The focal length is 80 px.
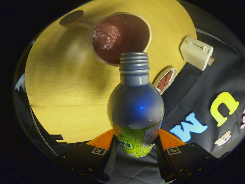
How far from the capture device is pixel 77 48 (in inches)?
5.82

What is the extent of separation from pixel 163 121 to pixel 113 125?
0.788 meters

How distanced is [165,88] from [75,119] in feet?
1.947

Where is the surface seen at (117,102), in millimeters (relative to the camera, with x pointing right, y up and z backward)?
(-5, -11, -78)

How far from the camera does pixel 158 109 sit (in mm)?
73

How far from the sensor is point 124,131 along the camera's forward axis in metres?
0.079

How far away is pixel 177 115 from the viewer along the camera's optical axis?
24.24 inches

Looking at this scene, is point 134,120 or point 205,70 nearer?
point 134,120

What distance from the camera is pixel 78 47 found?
148 mm

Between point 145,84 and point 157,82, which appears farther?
point 157,82

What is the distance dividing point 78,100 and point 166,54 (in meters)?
0.434

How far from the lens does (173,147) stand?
59 mm

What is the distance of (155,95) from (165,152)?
73 millimetres

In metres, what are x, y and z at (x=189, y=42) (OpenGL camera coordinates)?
(0.306, 0.296, -0.238)

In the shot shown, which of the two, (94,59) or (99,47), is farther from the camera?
(94,59)

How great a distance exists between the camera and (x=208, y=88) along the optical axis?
16.66 inches

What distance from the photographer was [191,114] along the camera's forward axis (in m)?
0.528

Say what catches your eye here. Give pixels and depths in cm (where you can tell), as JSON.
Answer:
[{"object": "desk", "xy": [61, 89]}, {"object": "round dark coaster", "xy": [71, 17]}, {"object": "cup", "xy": [121, 38]}, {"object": "bottle", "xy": [135, 107], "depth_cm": 6.9}, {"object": "white toaster", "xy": [197, 52], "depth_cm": 22.7}, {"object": "small oval dish", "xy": [165, 79], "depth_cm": 44.8}]
